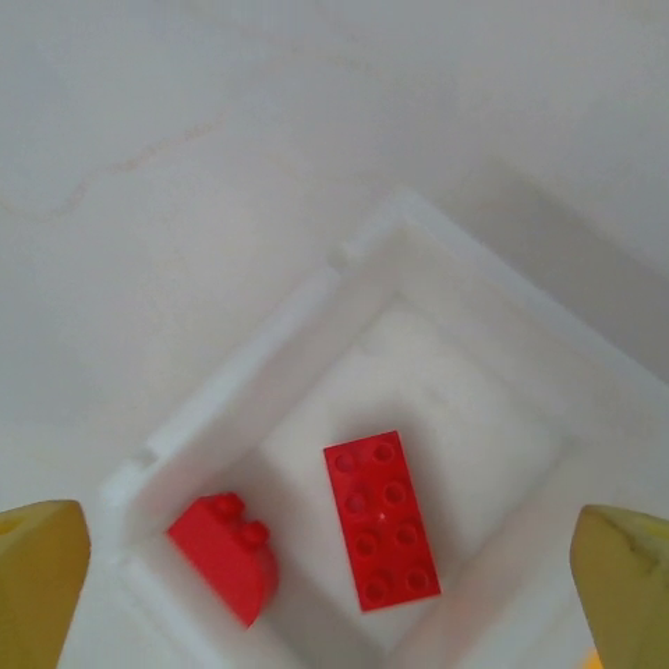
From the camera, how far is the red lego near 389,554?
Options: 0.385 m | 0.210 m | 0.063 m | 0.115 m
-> 0.210 m
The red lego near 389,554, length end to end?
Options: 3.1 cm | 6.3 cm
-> 6.3 cm
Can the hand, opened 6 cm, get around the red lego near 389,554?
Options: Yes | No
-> Yes
